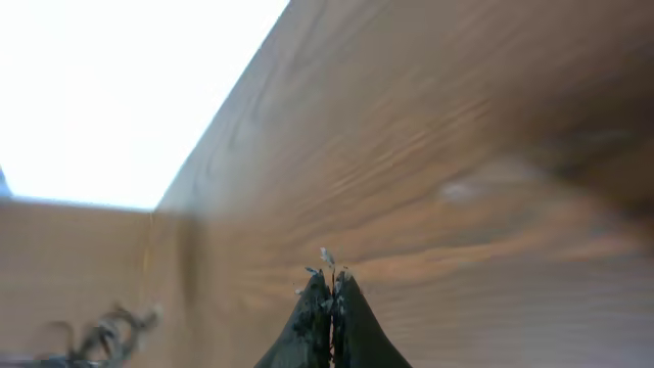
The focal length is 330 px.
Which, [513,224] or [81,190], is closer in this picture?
[513,224]

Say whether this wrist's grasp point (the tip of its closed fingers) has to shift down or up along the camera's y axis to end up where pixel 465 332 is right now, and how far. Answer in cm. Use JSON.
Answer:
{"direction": "down", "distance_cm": 4.1}

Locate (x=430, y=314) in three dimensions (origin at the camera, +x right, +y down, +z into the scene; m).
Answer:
(0.059, 0.073, 0.183)

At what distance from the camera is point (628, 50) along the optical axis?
0.127m

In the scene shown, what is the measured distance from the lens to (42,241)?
90.1 cm

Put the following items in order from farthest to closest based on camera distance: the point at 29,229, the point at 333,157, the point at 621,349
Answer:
the point at 29,229
the point at 333,157
the point at 621,349

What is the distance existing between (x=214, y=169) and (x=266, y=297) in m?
0.294

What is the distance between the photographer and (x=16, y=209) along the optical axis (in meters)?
0.891

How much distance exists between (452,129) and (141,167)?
804 mm

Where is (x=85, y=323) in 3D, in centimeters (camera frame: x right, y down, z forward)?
(-65.2, 38.6, 89.7)

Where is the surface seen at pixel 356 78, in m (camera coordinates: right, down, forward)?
(0.026, -0.085, 0.271)

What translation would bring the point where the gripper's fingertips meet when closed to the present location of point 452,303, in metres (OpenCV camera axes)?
(0.068, 0.029, 0.079)

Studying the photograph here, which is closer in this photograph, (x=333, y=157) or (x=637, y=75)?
(x=637, y=75)

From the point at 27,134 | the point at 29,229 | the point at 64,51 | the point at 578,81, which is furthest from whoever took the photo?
the point at 29,229

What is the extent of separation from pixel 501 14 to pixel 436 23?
44mm

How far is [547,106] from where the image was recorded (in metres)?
0.148

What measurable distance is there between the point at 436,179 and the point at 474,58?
0.230 feet

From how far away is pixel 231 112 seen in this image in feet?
1.747

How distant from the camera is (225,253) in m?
0.468

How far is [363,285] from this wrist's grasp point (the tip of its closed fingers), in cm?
14.3

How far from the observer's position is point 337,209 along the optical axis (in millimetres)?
267

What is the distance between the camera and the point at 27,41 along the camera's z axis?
43.6 centimetres

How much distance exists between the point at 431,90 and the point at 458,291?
0.389 ft

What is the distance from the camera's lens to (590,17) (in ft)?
0.458

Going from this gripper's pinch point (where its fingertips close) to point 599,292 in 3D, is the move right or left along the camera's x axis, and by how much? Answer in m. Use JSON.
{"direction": "right", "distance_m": 0.105}
